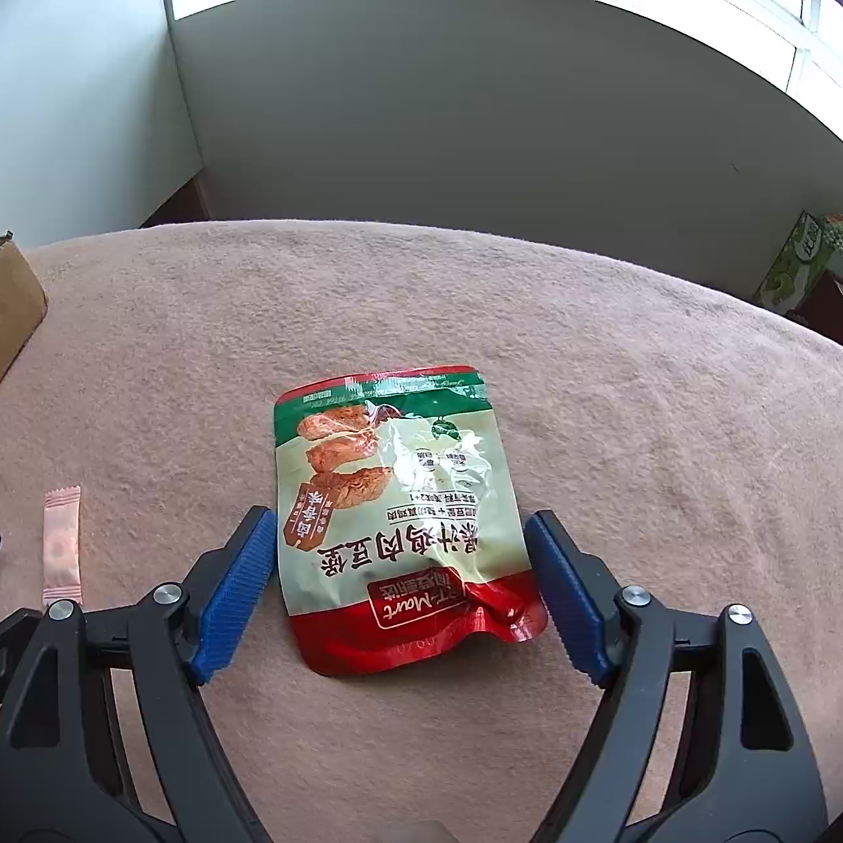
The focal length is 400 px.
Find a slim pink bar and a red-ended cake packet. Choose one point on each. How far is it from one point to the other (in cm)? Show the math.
Slim pink bar: pixel (63, 502), depth ≈ 11.8 cm
Red-ended cake packet: pixel (402, 551), depth ≈ 10.3 cm
Gap in the image plane ≈ 13.9 cm
Depth gap = 11.8 − 10.3 = 1.5 cm
Straight-line distance = √(gap in the image plane² + depth gap²) = √(13.9² + 1.5²) = 14.0 cm
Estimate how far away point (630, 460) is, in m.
0.127
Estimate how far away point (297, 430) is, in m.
0.131
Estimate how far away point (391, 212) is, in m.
0.621
